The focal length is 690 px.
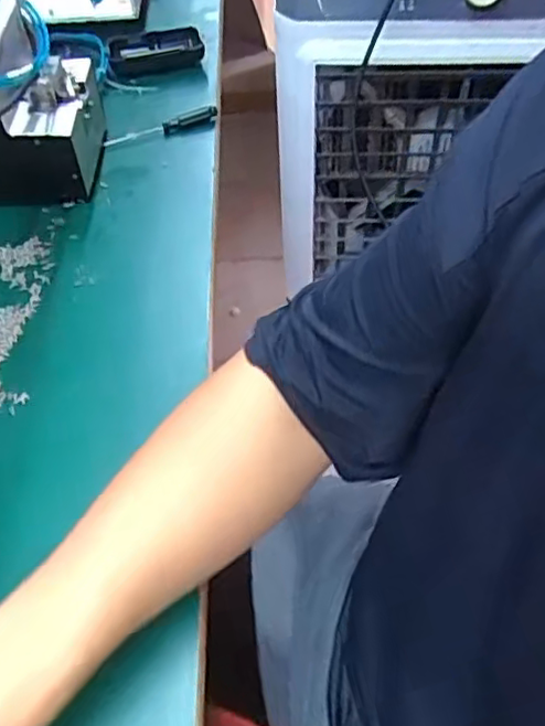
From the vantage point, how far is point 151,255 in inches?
25.40

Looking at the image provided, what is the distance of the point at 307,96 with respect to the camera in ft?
2.577

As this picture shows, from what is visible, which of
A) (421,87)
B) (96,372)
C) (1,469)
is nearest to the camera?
(1,469)

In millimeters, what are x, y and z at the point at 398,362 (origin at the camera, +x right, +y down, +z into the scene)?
(64, -1, 353)

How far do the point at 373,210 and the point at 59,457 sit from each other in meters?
0.558

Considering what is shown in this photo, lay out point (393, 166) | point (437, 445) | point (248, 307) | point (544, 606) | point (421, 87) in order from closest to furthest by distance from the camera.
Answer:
point (544, 606) < point (437, 445) < point (421, 87) < point (393, 166) < point (248, 307)

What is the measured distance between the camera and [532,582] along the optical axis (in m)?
0.294

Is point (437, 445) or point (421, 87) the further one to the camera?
point (421, 87)

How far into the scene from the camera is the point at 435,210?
32.8cm

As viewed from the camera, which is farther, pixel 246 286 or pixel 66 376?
pixel 246 286

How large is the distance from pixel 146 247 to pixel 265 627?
1.162 feet

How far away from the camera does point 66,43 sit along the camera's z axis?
32.27 inches

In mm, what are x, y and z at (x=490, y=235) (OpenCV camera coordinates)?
(93, -54, 293)

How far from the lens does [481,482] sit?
1.025 feet

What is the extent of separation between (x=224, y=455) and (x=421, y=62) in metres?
0.508

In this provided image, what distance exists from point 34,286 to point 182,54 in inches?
14.11

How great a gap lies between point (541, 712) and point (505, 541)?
7.9 cm

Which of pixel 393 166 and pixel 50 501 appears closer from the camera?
pixel 50 501

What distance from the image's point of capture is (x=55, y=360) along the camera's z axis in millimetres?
581

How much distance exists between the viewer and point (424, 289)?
1.088ft

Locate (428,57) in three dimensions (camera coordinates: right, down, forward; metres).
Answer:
(0.160, -0.314, 0.701)

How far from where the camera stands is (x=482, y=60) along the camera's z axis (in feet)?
2.307

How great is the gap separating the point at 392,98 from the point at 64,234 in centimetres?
39.4
